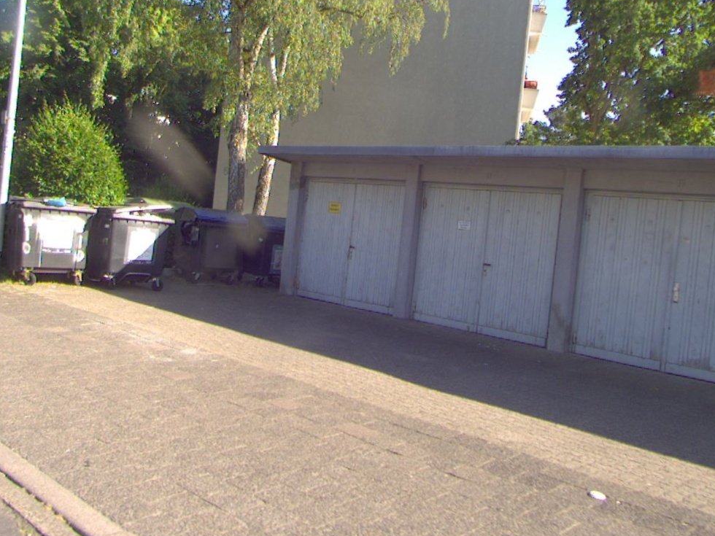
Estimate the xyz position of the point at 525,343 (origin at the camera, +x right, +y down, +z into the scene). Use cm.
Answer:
(250, 107, 1090)

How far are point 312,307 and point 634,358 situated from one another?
5322 millimetres

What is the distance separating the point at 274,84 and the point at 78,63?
28.4 metres

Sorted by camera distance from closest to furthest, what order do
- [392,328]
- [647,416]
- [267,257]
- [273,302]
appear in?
[647,416] < [392,328] < [273,302] < [267,257]

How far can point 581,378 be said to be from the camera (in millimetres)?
8736

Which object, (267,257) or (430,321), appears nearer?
(430,321)

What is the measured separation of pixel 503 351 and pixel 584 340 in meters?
1.20

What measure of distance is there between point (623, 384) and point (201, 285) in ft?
27.4

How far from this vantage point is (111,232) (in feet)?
38.0

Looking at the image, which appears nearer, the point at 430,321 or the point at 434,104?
the point at 430,321

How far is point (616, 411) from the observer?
726 cm

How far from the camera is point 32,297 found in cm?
1013

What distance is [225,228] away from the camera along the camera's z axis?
559 inches

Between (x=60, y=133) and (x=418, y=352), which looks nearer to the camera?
(x=418, y=352)

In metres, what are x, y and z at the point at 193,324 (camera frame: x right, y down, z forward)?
(-2.13, 0.71, 9.32)

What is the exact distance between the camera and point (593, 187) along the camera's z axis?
10194mm

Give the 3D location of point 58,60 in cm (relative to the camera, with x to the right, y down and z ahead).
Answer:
(-1872, -1253, 4385)

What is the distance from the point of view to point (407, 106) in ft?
83.4

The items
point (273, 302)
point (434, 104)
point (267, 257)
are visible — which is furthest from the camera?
point (434, 104)

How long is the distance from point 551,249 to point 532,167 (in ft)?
3.90

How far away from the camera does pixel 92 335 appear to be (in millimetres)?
7913

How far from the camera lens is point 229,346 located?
802 centimetres

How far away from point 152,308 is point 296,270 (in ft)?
13.7
